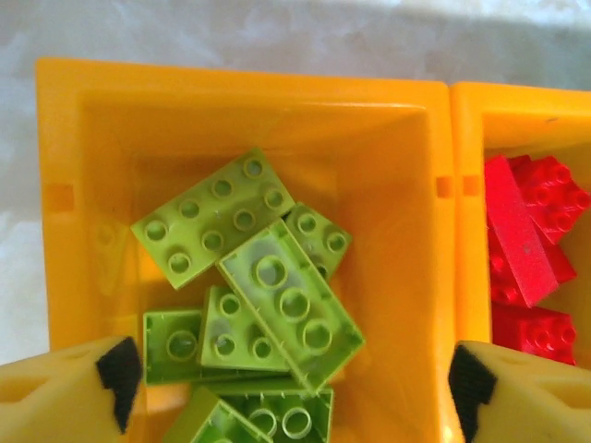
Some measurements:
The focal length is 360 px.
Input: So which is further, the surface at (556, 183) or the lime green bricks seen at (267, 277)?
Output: The surface at (556, 183) is the more distant one.
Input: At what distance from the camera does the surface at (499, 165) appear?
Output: I'd say 14.8 cm.
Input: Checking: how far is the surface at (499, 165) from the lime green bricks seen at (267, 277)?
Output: About 10.5 cm.
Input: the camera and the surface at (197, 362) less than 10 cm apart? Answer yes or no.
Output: No.
